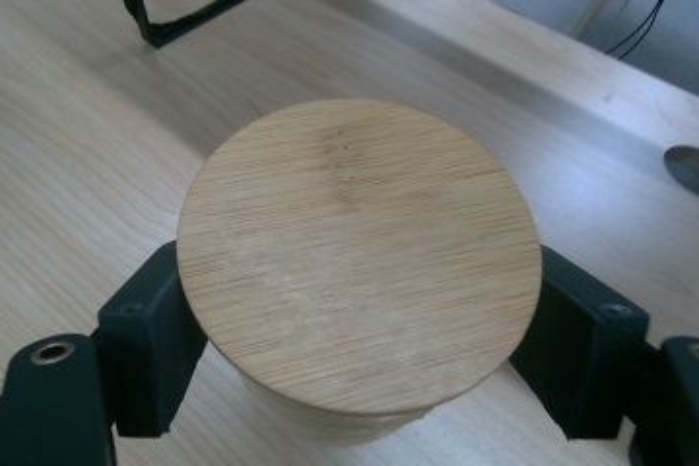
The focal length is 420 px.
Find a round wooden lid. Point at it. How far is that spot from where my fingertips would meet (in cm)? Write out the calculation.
Where the fingertips would meet: at (347, 265), depth ~ 11.2 cm
Round wooden lid: at (358, 247), depth ~ 7.6 cm
Ahead = object depth - fingertip depth = 7.6 - 11.2 = -3.6 cm
Right of the fingertips ~ -0.1 cm
Down from the fingertips ~ -0.6 cm
Distance = sqrt(ahead**2 + right**2 + down**2) = sqrt((-3.6)**2 + (-0.1)**2 + (-0.6)**2) = 3.7 cm
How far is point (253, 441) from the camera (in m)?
0.181
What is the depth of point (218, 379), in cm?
19.3
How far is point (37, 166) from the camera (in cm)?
24.7
